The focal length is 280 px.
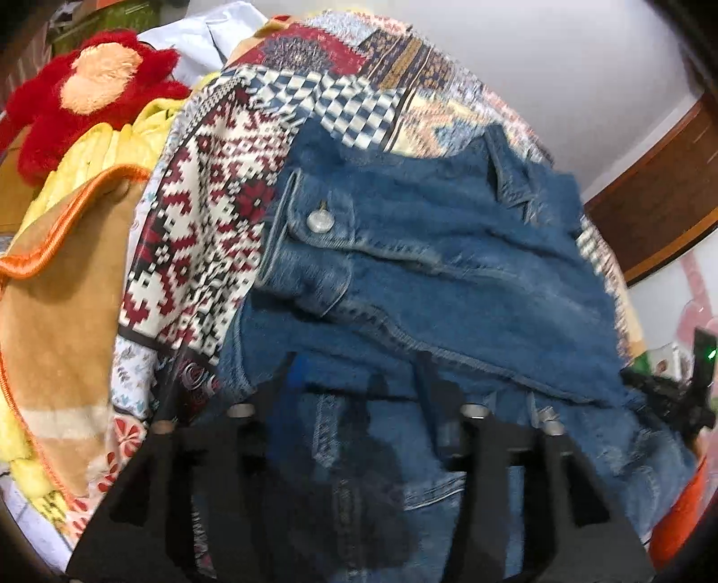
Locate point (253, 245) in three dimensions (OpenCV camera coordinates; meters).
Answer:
(-0.079, -0.032, 0.194)

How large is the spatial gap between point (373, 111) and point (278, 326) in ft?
0.82

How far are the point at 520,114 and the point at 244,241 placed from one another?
1.79 meters

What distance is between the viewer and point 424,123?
0.28 m

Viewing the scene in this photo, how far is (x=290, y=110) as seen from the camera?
213 millimetres

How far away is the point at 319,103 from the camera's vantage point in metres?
0.23

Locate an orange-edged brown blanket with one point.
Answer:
(59, 292)

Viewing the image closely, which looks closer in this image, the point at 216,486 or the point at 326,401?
the point at 216,486

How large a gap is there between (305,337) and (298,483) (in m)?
0.09

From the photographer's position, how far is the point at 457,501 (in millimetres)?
126

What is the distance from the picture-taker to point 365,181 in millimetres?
225

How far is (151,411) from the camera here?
4.36 inches

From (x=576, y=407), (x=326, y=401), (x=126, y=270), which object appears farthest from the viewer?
(x=576, y=407)

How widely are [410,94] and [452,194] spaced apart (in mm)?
171

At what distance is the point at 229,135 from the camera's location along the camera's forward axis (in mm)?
182

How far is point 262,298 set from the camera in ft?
0.54

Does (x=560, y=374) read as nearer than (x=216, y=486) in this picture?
No

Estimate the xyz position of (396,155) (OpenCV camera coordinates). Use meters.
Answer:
(0.038, -0.138, 0.260)
